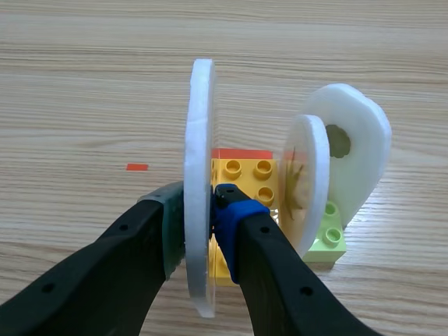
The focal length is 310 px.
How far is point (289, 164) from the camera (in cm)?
16.0
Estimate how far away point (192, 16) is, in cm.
31.8
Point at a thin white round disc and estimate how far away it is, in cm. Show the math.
Position in the image: (304, 163)
Edges: (304, 115), (304, 254)
Apparent span = 254 - 115 = 139 px
Actual span ≈ 6.4 cm
Depth = focal length * actual span / apparent span = 310 * 6.4 / 139 = 14.3 cm
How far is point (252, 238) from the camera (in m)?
0.084
